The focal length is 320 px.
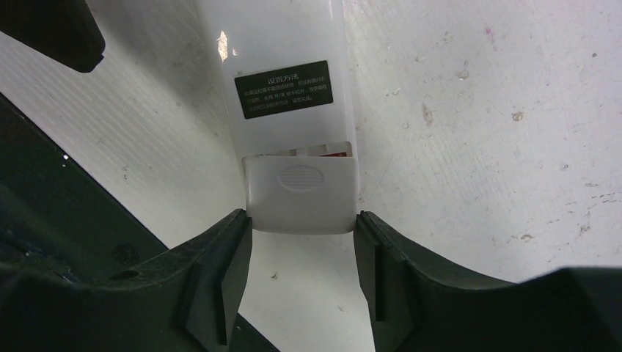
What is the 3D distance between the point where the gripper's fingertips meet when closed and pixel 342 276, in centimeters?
6.6

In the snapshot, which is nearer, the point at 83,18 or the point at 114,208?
the point at 83,18

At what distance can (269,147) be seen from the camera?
136mm

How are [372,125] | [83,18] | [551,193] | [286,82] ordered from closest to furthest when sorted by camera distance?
[83,18]
[286,82]
[372,125]
[551,193]

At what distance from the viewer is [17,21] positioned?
9.0 centimetres

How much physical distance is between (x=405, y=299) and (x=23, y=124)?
0.18 m

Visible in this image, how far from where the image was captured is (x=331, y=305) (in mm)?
205

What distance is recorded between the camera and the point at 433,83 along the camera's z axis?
14.5cm

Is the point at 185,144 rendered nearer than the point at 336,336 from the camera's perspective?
Yes

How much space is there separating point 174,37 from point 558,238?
0.23 meters

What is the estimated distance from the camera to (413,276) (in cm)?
7.2

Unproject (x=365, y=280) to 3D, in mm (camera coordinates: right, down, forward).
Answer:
(22, 41, 123)

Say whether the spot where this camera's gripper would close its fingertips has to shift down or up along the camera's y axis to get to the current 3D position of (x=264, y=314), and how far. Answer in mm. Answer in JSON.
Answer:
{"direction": "down", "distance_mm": 73}

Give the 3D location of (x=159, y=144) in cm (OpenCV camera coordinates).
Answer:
(-7.2, -1.5, 15.3)

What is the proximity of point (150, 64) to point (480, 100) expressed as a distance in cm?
15.0

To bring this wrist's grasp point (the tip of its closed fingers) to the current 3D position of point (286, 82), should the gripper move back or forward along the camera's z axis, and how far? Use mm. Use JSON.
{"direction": "back", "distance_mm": 24}

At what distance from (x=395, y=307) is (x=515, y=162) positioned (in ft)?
0.41

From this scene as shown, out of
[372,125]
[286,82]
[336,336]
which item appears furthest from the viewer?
[336,336]

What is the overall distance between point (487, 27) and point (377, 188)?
8.8cm

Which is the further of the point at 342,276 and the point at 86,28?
the point at 342,276

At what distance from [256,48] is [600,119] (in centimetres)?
16.9

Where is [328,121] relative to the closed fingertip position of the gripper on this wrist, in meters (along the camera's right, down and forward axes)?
(0.011, -0.041, -0.017)

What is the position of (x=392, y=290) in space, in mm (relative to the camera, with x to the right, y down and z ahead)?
(23, 32, 87)

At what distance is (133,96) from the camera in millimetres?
143

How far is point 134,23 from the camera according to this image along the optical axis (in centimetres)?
13.0

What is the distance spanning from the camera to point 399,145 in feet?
0.52

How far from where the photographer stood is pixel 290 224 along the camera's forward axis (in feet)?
0.46
